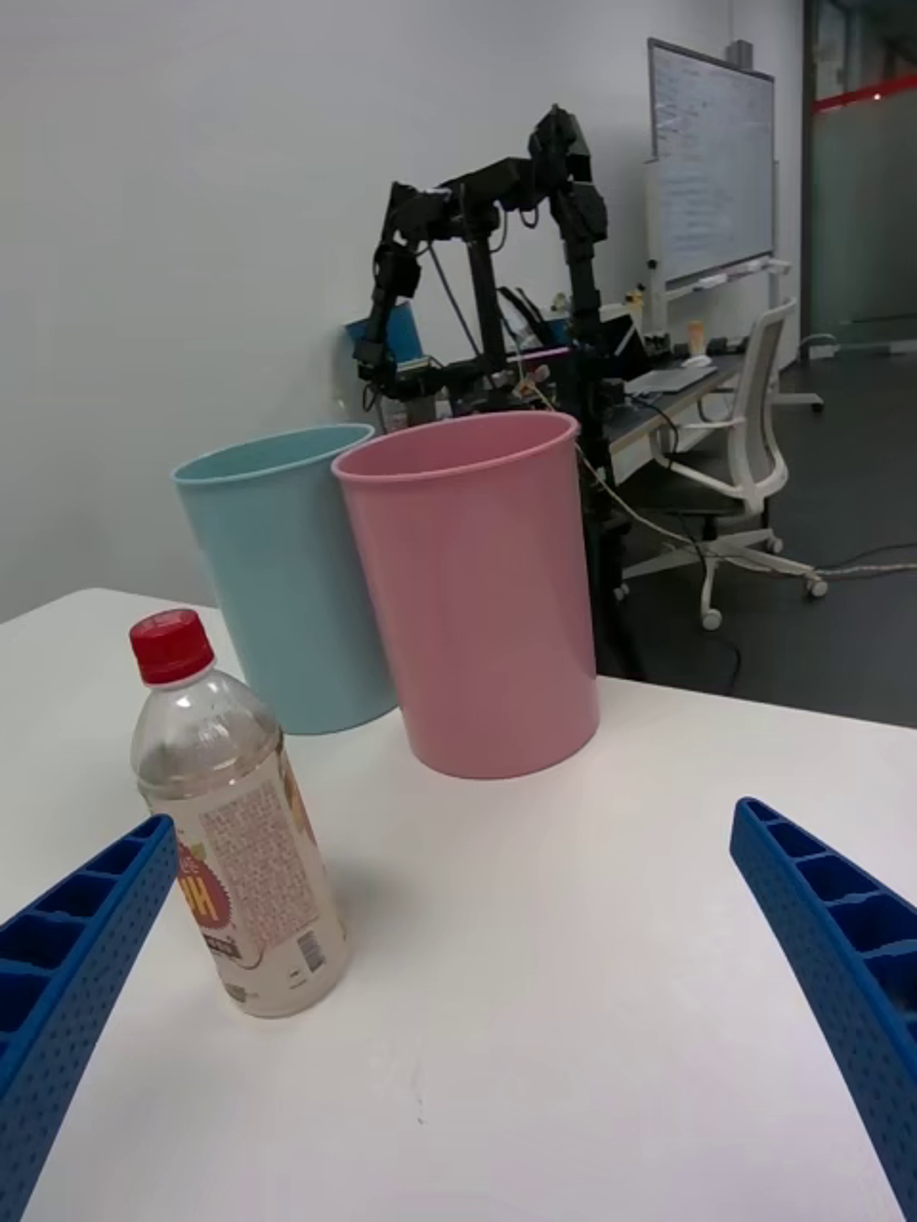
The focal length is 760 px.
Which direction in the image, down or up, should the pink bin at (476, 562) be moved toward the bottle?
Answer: down
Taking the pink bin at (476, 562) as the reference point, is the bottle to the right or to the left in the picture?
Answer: left
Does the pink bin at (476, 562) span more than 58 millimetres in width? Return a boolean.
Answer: true
